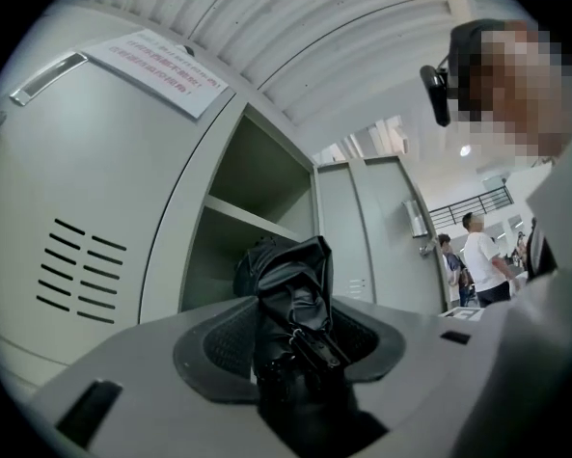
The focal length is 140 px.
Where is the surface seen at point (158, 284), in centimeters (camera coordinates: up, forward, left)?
(-4.5, 9.1, 10.3)

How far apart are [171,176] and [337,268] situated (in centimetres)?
31.5

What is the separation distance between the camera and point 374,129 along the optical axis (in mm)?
3283

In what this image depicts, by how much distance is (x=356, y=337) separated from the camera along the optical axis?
70mm

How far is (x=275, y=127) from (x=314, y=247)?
12.62 inches

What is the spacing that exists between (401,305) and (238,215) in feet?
1.142

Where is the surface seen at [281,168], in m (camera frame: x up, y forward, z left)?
(0.177, 0.404, 0.014)

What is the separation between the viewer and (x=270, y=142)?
0.330 meters

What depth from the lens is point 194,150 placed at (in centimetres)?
14.4

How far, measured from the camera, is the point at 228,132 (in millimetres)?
189

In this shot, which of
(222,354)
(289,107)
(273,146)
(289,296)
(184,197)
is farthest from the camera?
(289,107)

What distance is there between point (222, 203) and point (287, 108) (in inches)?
55.53

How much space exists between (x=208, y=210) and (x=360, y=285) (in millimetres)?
304

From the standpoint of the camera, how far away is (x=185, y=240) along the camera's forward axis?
0.391 ft

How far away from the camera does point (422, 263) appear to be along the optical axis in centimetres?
22.7

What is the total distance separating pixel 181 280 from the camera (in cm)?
10.8

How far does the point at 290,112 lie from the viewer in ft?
3.784

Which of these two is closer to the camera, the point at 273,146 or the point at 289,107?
the point at 273,146

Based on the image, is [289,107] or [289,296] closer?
[289,296]

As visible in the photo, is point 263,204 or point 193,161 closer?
point 193,161

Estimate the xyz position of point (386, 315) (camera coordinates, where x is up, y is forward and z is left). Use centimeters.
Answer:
(-5.0, 6.6, -5.8)

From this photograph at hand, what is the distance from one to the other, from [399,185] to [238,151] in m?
0.424

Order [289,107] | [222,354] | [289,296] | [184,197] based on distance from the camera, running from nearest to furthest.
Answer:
[222,354] → [289,296] → [184,197] → [289,107]
